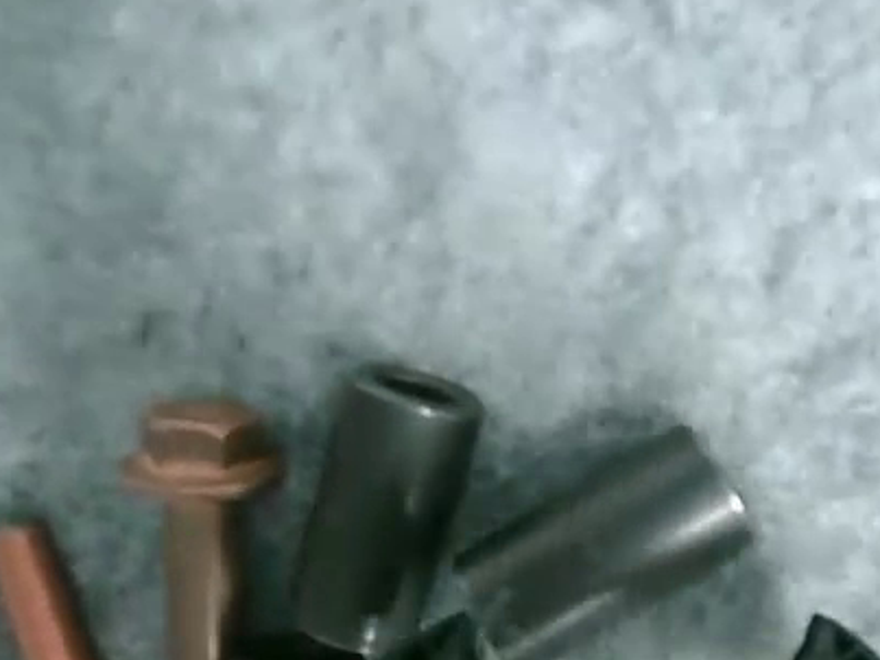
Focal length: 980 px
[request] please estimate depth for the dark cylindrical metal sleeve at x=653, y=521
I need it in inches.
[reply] 4.7
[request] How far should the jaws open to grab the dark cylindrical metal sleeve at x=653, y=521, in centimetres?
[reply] 1.6
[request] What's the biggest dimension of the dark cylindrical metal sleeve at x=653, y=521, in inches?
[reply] 1.4
